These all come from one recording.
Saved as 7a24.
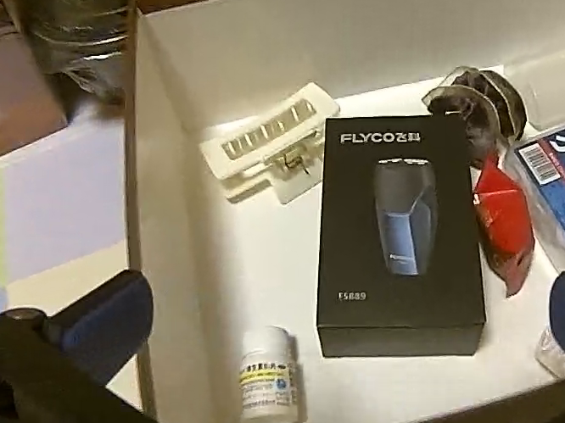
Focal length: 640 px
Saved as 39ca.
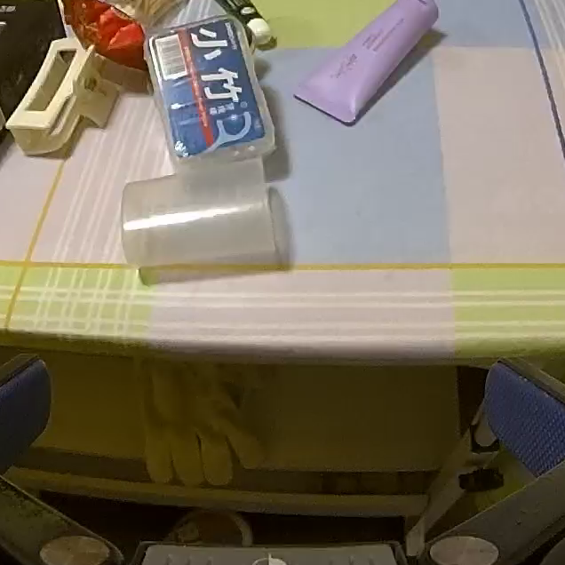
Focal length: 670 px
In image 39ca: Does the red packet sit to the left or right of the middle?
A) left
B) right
A) left
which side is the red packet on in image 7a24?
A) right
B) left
A) right
